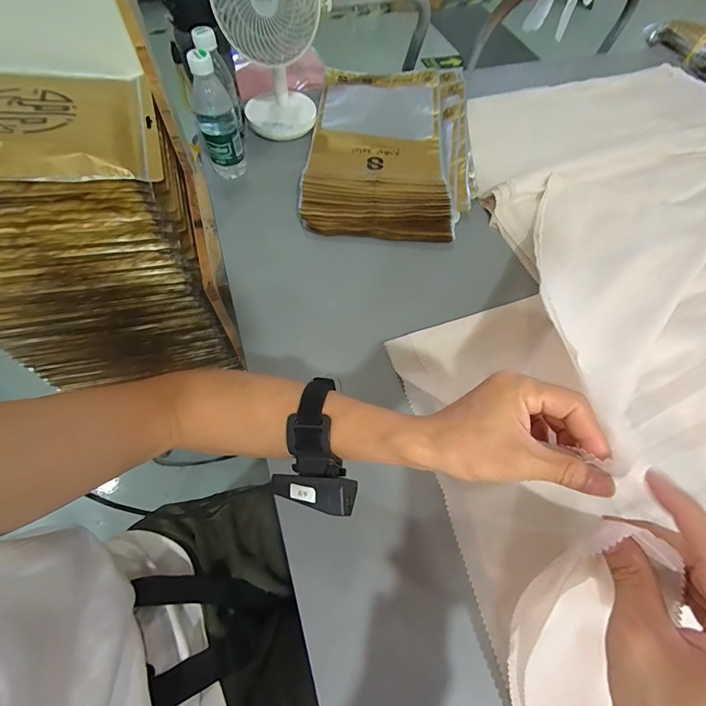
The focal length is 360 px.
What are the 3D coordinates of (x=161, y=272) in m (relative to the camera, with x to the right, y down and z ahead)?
(-0.305, -0.128, 0.578)

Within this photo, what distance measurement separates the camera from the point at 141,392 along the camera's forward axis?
297mm

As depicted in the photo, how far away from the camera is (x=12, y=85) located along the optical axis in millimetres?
462

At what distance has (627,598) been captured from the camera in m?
0.203

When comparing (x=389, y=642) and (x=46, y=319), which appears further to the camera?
(x=46, y=319)

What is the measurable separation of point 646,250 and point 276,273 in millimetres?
571

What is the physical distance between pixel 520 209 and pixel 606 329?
25.2 cm

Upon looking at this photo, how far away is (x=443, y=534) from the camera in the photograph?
1.318 ft

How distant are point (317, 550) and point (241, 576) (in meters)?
0.147

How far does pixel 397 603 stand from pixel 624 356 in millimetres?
386

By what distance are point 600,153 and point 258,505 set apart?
86.4 cm

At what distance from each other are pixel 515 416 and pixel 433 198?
441 mm

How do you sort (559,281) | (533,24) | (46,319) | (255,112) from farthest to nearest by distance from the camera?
(533,24) > (255,112) > (46,319) > (559,281)

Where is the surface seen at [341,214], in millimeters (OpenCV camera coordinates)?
(-19, -225, 588)

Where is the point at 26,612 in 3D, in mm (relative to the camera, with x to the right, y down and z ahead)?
(-232, 185, 258)

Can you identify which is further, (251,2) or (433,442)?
(251,2)

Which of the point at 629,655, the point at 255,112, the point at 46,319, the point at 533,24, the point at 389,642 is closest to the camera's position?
the point at 629,655

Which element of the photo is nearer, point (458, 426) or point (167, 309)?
point (458, 426)

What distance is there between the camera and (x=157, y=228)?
504 millimetres

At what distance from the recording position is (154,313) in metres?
0.648

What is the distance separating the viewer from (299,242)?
57.7cm

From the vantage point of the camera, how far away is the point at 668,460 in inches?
17.23

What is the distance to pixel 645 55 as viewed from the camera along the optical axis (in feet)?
3.249
